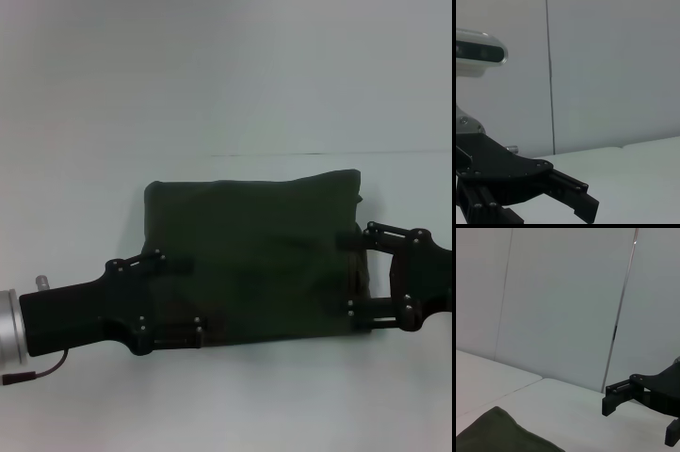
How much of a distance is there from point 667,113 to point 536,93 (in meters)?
0.35

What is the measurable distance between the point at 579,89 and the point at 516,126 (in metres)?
0.17

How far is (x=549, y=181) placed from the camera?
0.35 meters

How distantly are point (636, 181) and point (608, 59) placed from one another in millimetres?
325

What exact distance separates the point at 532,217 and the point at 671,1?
0.62m

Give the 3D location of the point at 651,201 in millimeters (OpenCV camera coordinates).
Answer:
(136, 146, 623)

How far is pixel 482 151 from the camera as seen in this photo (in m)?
0.36

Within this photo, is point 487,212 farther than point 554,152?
No

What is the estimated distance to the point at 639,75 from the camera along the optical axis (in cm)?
94.5

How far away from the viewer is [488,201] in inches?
11.54

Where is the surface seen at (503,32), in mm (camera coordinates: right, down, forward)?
(-137, -168, 824)

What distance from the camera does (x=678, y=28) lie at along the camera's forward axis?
949 millimetres

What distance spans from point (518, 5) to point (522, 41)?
0.07 metres

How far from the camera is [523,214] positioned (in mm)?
597

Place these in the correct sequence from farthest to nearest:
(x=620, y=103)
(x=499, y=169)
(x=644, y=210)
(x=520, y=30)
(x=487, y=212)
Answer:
(x=620, y=103) → (x=520, y=30) → (x=644, y=210) → (x=499, y=169) → (x=487, y=212)

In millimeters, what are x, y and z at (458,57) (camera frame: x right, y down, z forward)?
(-104, -51, 370)

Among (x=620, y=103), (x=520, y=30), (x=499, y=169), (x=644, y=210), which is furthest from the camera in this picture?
(x=620, y=103)

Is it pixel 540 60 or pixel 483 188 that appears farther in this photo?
pixel 540 60

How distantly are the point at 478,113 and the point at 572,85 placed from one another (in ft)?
0.73

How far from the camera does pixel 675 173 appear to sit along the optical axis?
740 millimetres

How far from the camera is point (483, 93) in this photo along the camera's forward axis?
2.757 feet

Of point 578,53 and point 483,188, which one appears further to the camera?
point 578,53

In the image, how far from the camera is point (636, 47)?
0.93 meters
